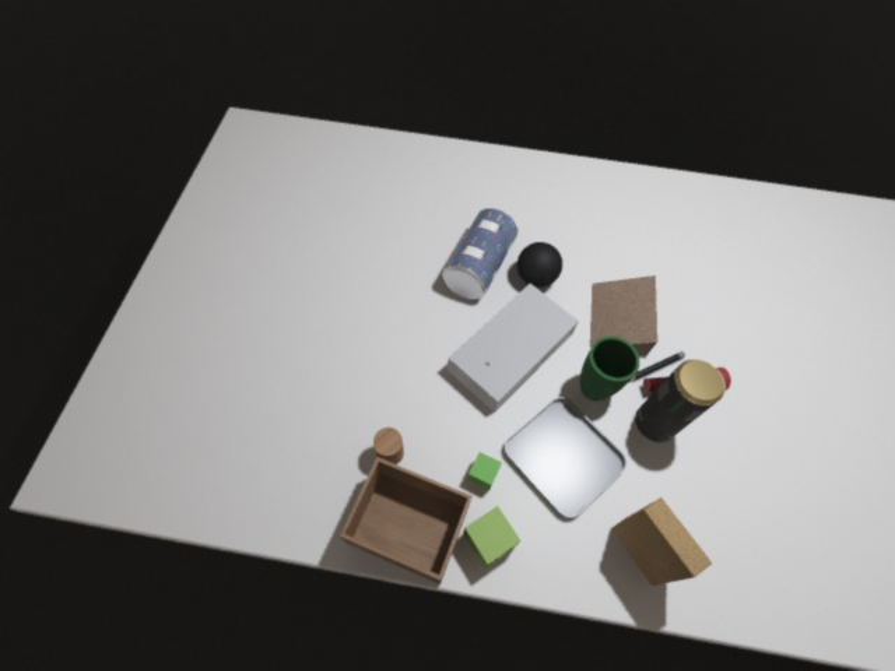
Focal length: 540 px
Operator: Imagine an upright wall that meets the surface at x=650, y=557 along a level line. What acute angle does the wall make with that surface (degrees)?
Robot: 0
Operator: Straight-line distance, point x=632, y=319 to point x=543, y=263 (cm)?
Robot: 14.2
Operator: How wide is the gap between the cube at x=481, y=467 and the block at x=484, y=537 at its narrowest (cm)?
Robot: 2.5
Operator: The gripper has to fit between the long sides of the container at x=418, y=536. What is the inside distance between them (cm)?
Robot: 8.2
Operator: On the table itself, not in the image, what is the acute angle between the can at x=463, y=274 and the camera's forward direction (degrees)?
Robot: 23
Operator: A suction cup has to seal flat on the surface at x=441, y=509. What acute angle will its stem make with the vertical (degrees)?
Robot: 0
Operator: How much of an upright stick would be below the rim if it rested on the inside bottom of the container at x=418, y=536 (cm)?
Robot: 5.3
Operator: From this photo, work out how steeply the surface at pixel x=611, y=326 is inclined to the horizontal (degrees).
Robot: 28
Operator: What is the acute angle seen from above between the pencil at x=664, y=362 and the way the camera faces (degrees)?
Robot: 62
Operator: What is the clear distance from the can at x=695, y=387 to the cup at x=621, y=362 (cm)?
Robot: 2.9
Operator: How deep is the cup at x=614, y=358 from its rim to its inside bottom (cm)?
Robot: 8.1
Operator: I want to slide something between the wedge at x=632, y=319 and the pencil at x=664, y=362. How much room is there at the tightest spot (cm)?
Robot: 1.5
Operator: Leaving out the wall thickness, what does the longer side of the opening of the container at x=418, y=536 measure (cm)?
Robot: 10.5
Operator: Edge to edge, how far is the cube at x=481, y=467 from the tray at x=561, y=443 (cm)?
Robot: 1.6
